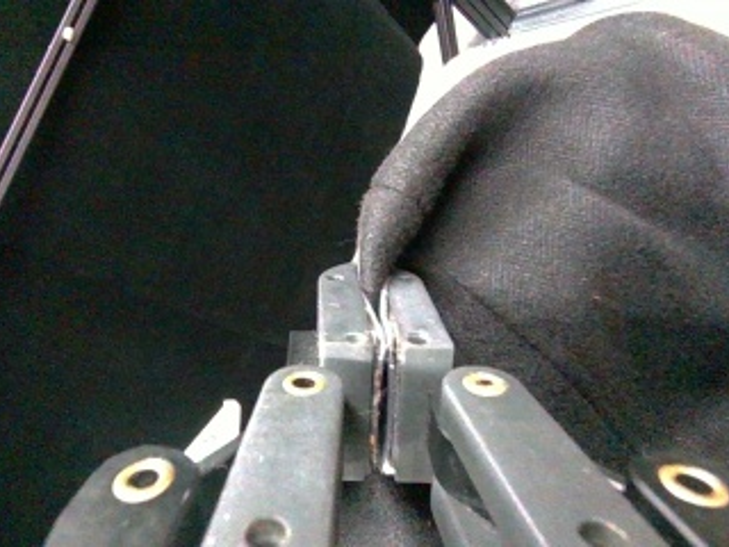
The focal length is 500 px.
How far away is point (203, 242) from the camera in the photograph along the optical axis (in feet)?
4.00

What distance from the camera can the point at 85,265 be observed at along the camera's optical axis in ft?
3.50

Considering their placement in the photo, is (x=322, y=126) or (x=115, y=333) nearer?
(x=115, y=333)

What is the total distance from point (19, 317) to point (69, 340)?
0.12 m

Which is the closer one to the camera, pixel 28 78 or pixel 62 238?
pixel 28 78

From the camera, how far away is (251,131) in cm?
123.4

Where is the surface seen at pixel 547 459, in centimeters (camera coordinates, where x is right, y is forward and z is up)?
(2.1, 6.0, -2.2)

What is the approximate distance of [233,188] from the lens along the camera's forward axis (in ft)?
4.05

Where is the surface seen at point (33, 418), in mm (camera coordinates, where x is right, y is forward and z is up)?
(-763, 1073, -334)

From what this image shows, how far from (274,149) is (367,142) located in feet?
1.00

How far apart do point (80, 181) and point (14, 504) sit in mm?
782

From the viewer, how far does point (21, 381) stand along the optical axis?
1042 millimetres

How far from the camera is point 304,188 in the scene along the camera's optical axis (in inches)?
53.42

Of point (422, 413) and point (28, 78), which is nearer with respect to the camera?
point (422, 413)

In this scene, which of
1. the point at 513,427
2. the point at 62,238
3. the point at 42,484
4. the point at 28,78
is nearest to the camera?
the point at 513,427

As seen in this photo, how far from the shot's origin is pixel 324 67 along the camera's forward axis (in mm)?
1322

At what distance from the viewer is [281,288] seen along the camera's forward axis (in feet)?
4.52

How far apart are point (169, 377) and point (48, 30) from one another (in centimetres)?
82.2

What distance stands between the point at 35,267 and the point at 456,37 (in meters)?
1.33

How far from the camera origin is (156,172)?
1.11 meters

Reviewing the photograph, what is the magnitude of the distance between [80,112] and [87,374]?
599mm

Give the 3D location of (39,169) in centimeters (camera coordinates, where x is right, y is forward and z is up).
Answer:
(-67.7, 97.4, 21.7)

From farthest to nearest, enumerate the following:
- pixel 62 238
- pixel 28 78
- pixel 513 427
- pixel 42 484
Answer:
pixel 42 484 > pixel 62 238 > pixel 28 78 > pixel 513 427
